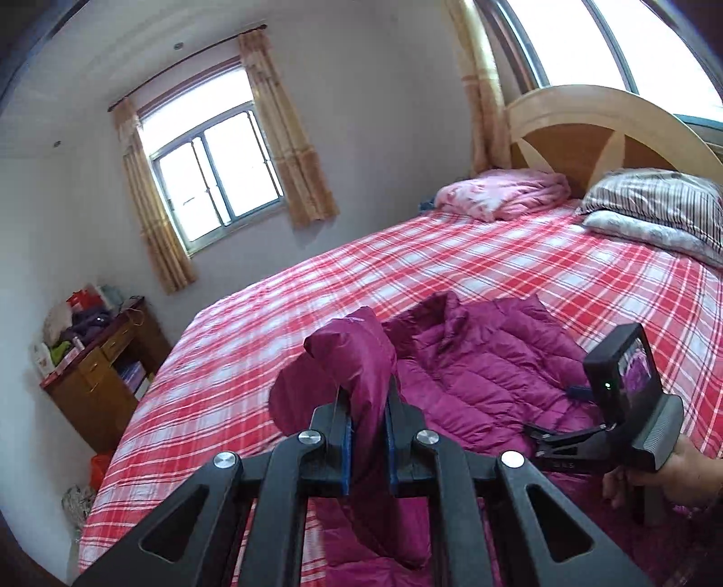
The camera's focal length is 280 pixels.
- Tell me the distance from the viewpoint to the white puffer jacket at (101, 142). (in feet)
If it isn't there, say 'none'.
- none
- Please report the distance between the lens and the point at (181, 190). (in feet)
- Approx. 6.0 ft
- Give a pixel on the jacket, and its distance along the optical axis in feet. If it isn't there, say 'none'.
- (488, 361), 1.2 ft
